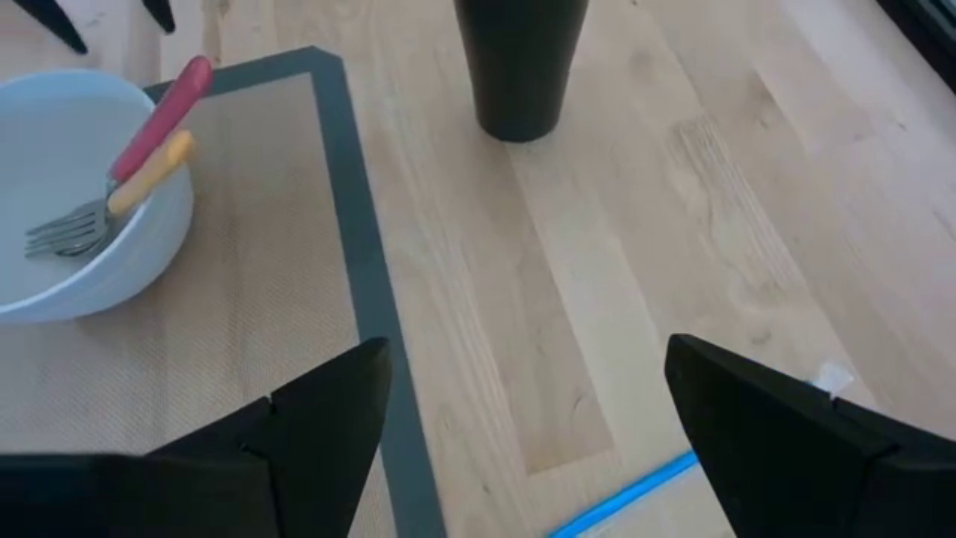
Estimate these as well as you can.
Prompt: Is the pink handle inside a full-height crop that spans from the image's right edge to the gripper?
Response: no

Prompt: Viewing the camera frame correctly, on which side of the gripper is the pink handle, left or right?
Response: left

